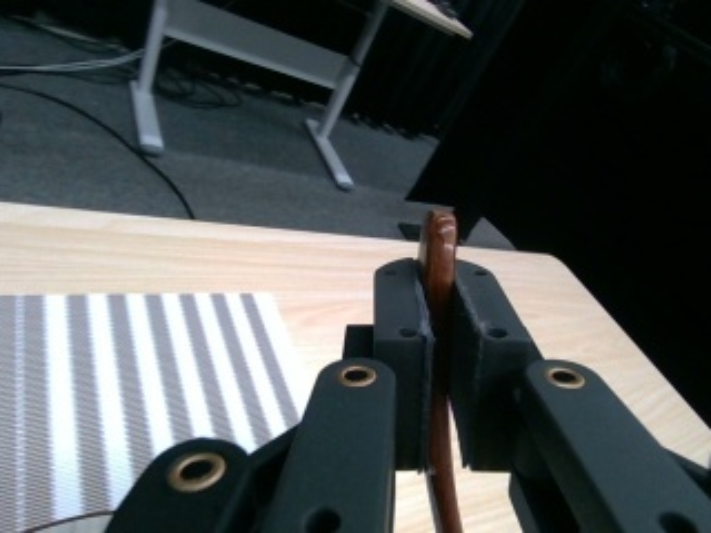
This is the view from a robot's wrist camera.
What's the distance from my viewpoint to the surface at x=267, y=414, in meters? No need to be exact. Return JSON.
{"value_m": 0.31}
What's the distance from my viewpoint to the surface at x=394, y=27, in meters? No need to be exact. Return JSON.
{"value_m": 2.28}
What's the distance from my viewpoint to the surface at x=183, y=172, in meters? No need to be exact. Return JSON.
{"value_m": 1.60}
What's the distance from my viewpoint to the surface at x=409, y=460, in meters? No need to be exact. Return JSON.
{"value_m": 0.08}
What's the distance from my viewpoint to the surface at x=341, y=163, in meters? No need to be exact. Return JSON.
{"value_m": 2.07}
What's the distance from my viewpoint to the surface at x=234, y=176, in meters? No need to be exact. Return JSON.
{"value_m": 1.71}
